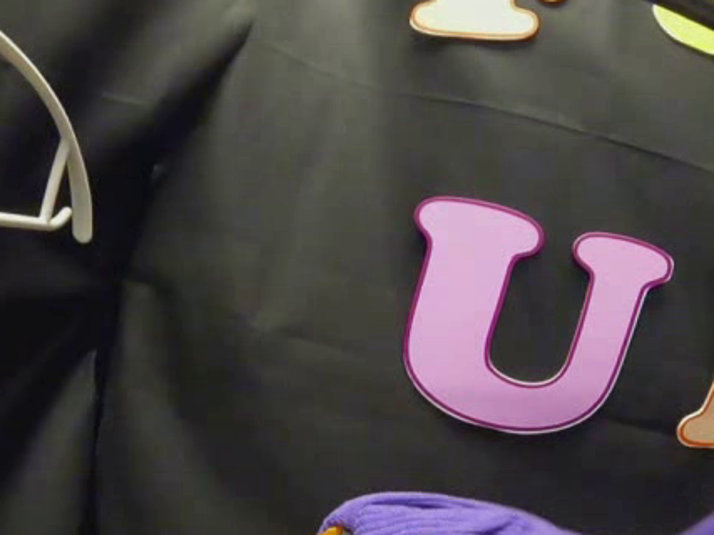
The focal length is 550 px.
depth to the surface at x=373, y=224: 23 inches
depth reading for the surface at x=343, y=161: 24 inches
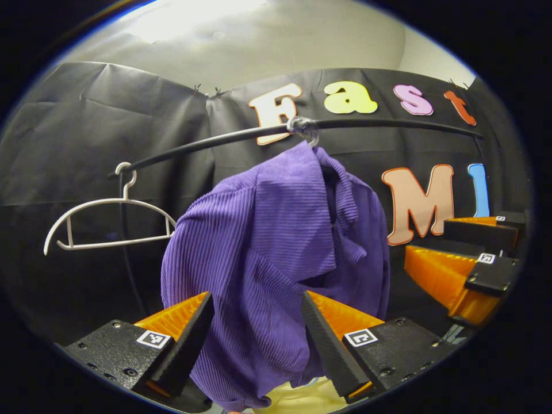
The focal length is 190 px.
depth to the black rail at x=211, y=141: 10 inches
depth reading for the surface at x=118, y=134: 15 inches
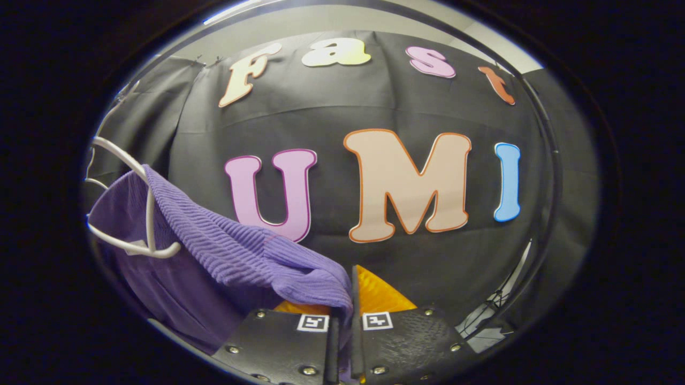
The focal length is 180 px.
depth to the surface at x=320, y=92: 16 inches
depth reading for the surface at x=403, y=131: 15 inches
